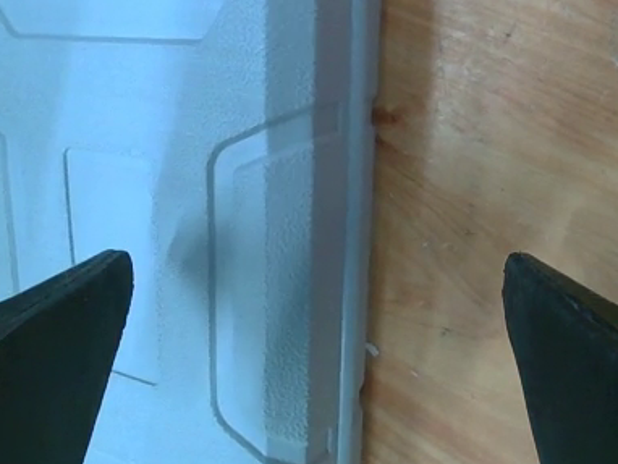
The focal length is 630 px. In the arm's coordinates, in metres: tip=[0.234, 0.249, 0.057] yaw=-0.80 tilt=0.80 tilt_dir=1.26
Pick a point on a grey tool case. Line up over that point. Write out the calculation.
Grey tool case: at (175, 33)
Spot straight below the gripper: (329, 260)
Offset right in the picture ~ -0.033 m
Offset up in the picture ~ 0.055 m
Picture right, in the arm's axes = (cos(yaw), sin(yaw)) = (cos(-0.80), sin(-0.80)) = (0.697, -0.717)
Picture up, in the arm's axes = (-sin(yaw), cos(yaw)) = (0.717, 0.697)
Move = offset right * picture right + offset up * picture up = -0.033 * (0.697, -0.717) + 0.055 * (0.717, 0.697) = (0.016, 0.062) m
Goal = tip + move = (0.234, 0.249) + (0.016, 0.062) = (0.250, 0.311) m
Length of the move = sqrt(0.016**2 + 0.062**2) = 0.064 m
Lined up before the move (within 0.02 m)? 0.064 >= 0.02, so no
